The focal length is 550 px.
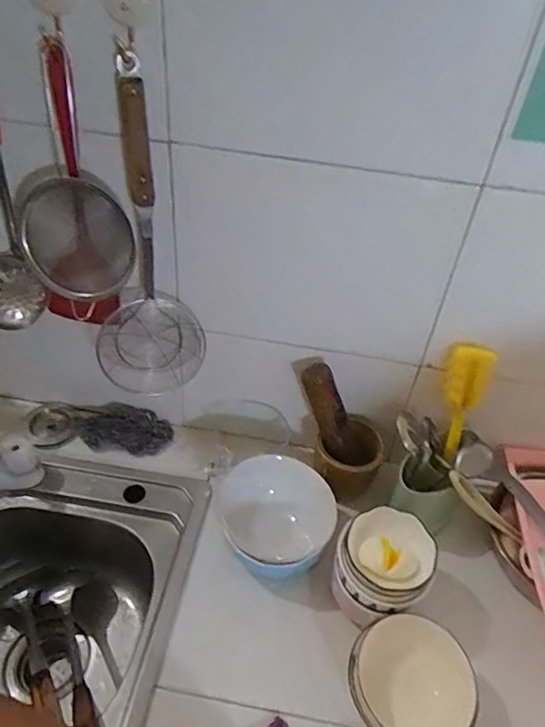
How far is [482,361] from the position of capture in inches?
26.50

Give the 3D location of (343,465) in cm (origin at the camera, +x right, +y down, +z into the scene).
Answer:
(9.7, 14.0, 74.8)

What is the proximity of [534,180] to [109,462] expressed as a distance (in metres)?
0.655

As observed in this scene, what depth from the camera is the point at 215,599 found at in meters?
0.674

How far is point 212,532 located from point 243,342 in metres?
0.258

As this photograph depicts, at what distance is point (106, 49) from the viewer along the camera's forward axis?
1.597 ft

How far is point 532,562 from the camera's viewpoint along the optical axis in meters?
0.652

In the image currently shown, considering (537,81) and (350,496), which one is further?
(350,496)

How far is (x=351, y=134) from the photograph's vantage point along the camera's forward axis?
0.757 meters

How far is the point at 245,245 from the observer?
689 mm

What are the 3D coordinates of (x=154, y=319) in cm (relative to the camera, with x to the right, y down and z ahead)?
(-15.3, -5.8, 71.1)

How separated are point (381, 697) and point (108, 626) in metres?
0.409

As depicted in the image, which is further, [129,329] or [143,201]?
[129,329]

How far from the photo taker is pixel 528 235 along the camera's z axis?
593 millimetres

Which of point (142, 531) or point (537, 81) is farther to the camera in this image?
point (142, 531)

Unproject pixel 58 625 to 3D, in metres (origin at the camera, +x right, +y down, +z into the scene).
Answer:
(-0.305, 0.373, 0.777)

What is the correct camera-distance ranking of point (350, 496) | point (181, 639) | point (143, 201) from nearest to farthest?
point (143, 201) → point (181, 639) → point (350, 496)

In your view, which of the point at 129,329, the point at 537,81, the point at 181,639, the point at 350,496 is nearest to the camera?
the point at 537,81

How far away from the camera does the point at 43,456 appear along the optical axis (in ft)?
2.636

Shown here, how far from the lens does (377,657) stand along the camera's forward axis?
1.908 feet

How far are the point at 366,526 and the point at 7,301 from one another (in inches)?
20.67

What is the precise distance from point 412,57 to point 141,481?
2.212 ft

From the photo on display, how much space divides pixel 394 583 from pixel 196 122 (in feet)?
1.757
